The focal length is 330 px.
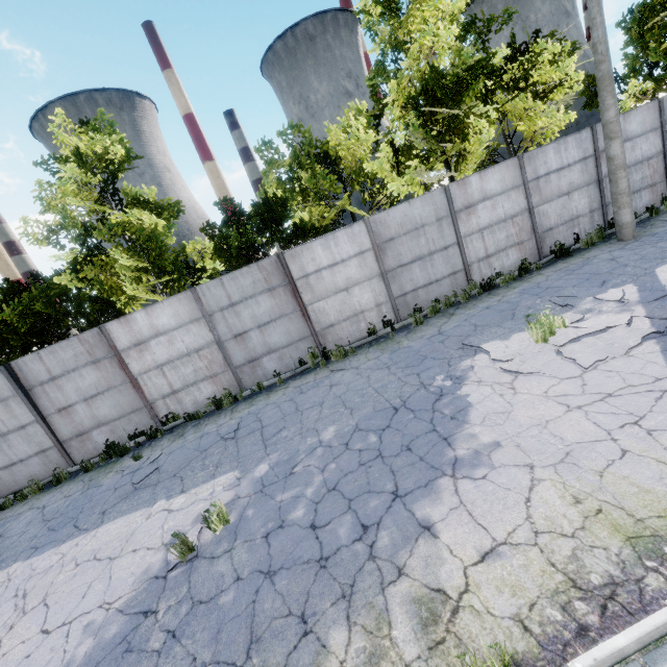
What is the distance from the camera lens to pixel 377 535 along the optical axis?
426cm

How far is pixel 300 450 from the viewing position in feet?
22.0

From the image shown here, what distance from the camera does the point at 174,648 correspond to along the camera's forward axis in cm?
389

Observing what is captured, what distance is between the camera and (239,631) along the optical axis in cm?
379

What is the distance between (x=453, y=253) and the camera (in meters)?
11.5

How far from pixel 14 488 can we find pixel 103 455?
326 centimetres

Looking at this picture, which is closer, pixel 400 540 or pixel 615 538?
pixel 615 538

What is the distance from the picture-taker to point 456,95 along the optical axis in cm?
1030

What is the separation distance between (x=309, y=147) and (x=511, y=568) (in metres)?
18.1

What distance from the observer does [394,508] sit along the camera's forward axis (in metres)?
4.55

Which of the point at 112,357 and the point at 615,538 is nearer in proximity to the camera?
the point at 615,538

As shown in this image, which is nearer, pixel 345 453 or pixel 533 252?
pixel 345 453

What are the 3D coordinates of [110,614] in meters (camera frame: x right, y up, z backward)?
(-3.14, -3.96, -4.70)

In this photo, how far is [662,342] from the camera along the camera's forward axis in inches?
221

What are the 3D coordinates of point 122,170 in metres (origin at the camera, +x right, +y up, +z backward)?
(-7.11, 5.50, -11.24)

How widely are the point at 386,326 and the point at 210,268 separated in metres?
8.01

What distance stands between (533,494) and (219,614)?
4067mm

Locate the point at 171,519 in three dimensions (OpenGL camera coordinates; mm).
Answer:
(-3016, -3462, -6207)

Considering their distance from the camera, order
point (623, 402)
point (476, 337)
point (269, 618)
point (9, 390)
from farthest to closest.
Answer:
point (9, 390) → point (476, 337) → point (623, 402) → point (269, 618)

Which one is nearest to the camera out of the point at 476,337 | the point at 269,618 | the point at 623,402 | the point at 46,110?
the point at 269,618

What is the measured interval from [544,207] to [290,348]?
10.2 metres

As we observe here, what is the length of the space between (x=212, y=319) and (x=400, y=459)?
7.50 metres

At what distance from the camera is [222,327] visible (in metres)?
10.6
